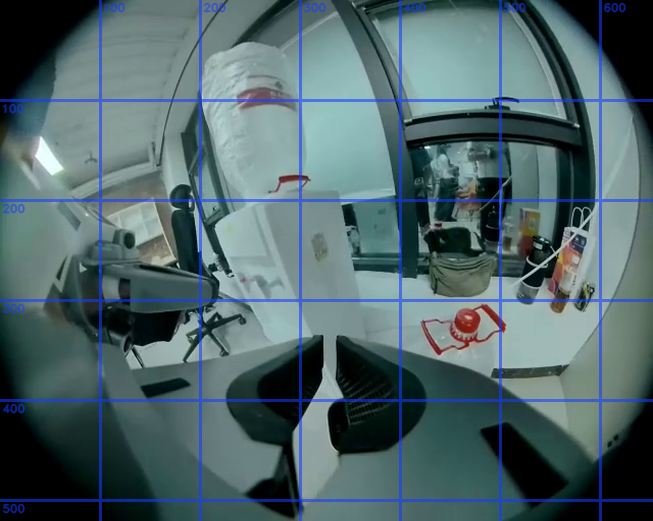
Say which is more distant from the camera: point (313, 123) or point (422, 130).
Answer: point (313, 123)
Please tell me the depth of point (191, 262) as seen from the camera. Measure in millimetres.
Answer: around 855mm
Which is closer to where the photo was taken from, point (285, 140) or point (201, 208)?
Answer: point (285, 140)
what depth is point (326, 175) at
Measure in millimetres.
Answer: around 806mm
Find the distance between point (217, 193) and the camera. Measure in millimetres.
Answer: around 1340mm
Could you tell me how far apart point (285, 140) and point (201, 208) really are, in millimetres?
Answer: around 2426mm
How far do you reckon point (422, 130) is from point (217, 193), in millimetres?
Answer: around 1814mm
